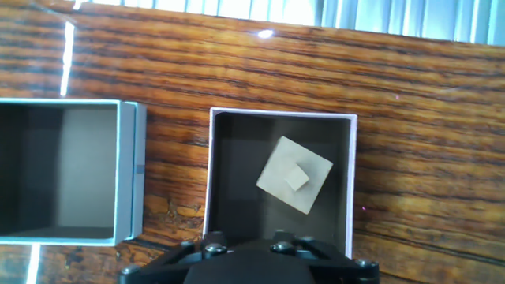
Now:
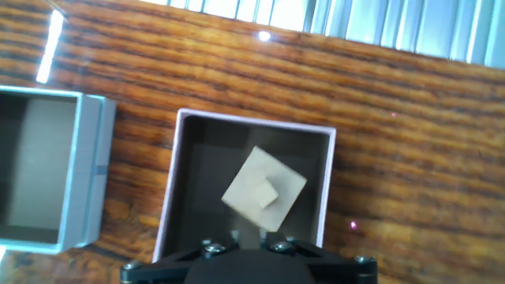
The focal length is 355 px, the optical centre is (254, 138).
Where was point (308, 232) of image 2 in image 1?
[336, 212]
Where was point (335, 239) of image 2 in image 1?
[362, 215]
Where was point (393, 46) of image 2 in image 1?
[400, 33]
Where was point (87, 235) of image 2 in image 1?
[133, 229]
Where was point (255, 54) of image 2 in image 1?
[271, 51]
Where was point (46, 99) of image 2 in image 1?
[81, 108]
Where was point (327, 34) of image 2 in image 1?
[337, 27]
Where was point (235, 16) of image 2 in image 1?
[249, 17]
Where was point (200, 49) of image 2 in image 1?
[219, 50]
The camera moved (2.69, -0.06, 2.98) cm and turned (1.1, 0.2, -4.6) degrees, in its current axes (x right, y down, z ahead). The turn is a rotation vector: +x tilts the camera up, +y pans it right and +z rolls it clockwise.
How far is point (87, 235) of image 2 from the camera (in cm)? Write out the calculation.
Match in image 1: (133, 229)
Lens distortion: small
With the camera's turn undone = (133, 229) rotated by (-1.1, -0.2, 4.6) degrees = (124, 226)
Shift in x = 124 - 87 = 37 px
Pixels from centre = 124 - 254 = -130 px
Depth = (focal length * move right - pixels from centre * move ahead) / shift = (355 * 2.69 - (-130) * 2.98) / 37 = (954.95 - (-387.4)) / 37 = 1342.35 / 37 = 36.3 cm
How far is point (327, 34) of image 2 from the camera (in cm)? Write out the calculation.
Match in image 1: (337, 27)
Lens distortion: small
With the camera's turn undone = (337, 27) rotated by (-1.1, -0.2, 4.6) degrees = (344, 41)
Shift in x = 344 - 327 = 17 px
Pixels from centre = 344 - 254 = 90 px
Depth = (focal length * move right - pixels from centre * move ahead) / shift = (355 * 2.69 - 90 * 2.98) / 17 = (954.95 - 268.2) / 17 = 686.75 / 17 = 40.4 cm
